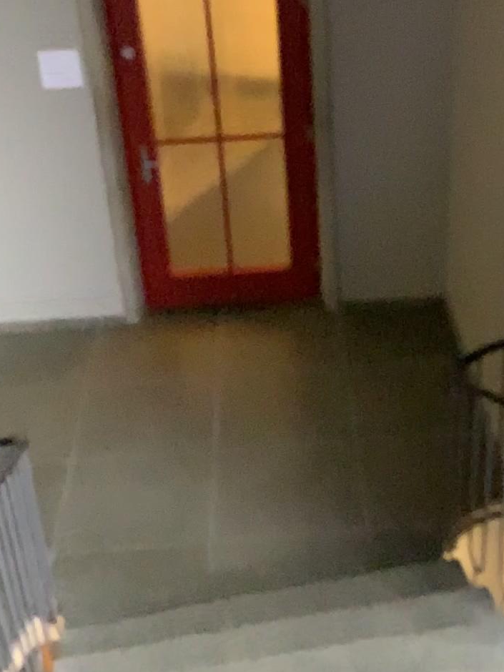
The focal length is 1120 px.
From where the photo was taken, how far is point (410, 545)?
486cm

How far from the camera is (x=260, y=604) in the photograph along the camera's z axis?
14.4 ft

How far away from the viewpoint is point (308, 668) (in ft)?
12.1

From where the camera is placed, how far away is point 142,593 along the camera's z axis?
4.63 meters
